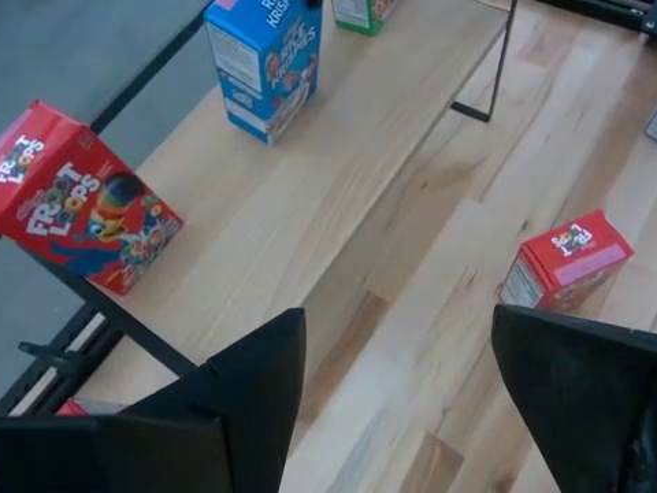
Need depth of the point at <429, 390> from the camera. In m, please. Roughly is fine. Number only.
0.41

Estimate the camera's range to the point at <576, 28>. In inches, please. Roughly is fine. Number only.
22

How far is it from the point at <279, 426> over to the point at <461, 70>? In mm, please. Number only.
373

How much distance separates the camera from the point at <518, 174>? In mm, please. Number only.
492

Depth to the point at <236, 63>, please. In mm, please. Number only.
303

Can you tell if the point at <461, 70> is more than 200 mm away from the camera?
Yep.

